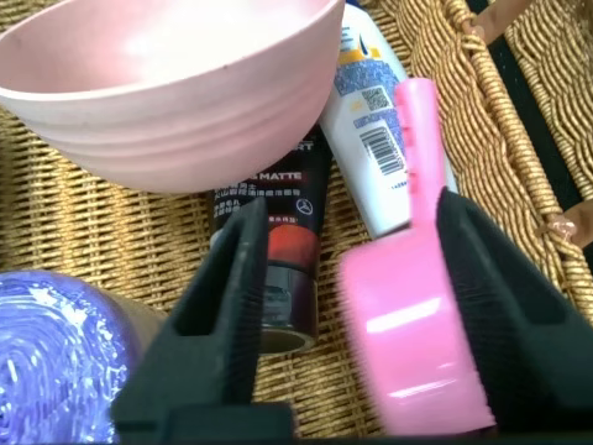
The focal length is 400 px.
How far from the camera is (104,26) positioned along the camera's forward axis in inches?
8.45

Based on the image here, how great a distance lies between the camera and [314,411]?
0.649ft

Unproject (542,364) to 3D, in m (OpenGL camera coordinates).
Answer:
(0.042, -0.024, -0.065)

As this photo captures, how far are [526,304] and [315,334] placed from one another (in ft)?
0.340

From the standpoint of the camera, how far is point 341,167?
0.704 feet

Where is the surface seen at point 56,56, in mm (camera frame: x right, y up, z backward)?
(-116, 80, -198)

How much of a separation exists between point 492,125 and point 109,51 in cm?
20.3

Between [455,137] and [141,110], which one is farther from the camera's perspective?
[455,137]

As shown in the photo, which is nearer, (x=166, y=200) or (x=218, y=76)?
(x=218, y=76)

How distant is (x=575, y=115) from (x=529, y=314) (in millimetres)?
218

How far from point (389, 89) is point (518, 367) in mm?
174

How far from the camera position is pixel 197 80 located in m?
0.123

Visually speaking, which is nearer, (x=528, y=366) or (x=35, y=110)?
(x=528, y=366)

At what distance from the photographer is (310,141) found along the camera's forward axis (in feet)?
0.722

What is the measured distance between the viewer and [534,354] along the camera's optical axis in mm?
67

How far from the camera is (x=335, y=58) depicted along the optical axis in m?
0.162

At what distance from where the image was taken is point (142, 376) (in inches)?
2.75

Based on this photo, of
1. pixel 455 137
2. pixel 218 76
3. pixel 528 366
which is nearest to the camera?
pixel 528 366

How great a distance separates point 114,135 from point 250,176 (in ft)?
0.202

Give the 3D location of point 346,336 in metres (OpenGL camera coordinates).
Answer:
(0.027, -0.060, -0.208)

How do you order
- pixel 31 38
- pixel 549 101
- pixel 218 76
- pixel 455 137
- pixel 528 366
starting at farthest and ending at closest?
pixel 549 101 → pixel 455 137 → pixel 31 38 → pixel 218 76 → pixel 528 366

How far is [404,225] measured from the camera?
0.642ft

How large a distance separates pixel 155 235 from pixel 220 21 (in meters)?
0.127
